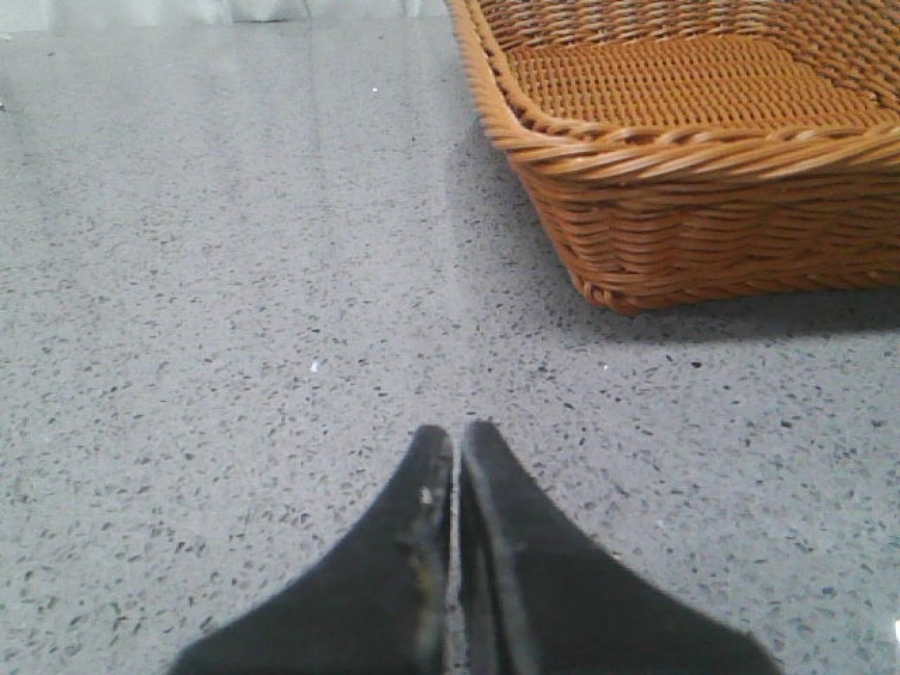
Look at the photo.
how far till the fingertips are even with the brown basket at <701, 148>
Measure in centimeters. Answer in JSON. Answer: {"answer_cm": 7.0}
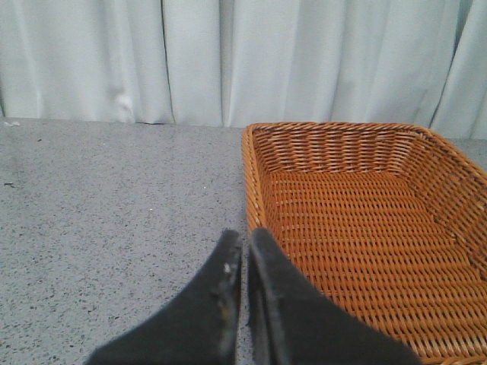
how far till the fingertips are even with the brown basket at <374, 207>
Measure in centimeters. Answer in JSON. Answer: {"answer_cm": 27.3}
